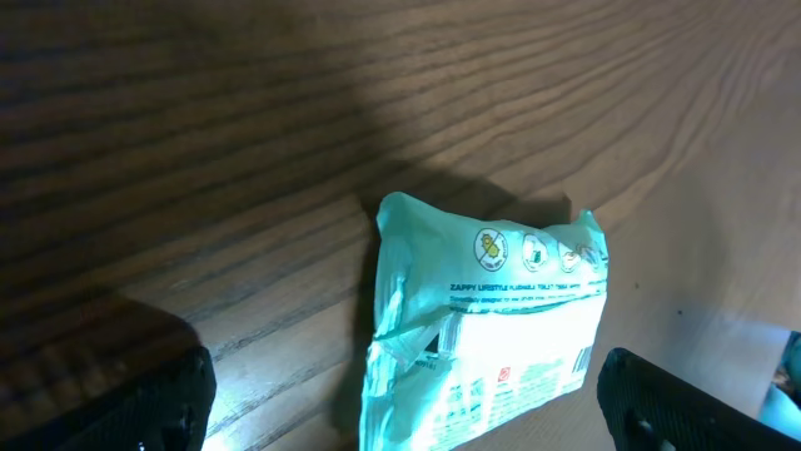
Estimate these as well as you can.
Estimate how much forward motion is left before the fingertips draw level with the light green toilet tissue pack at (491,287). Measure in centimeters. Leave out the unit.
2.4
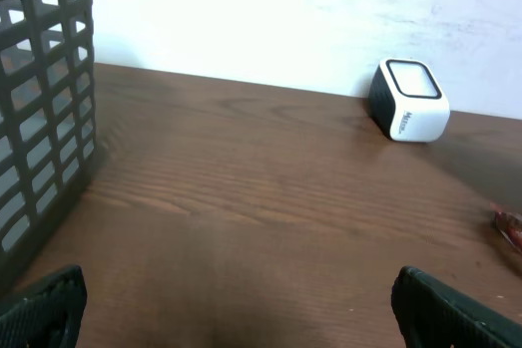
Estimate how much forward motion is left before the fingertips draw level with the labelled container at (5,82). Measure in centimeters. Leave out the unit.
11.1
